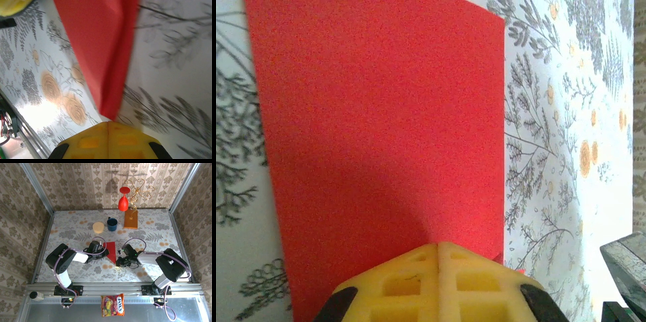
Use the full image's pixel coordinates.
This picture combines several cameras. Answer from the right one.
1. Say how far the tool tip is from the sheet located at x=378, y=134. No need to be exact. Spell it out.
Forty-nine millimetres
